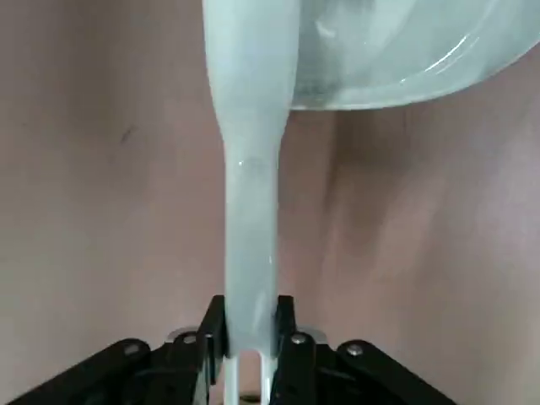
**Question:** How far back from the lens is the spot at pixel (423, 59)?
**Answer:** 17.7 cm

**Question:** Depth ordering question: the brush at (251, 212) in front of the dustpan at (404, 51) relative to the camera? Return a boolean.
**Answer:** true

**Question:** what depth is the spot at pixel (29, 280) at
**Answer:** 28.8 cm

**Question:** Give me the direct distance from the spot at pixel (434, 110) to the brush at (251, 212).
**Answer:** 16.8 cm

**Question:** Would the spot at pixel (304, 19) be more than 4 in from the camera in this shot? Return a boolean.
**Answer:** true

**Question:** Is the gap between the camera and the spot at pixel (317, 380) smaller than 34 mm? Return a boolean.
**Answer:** false

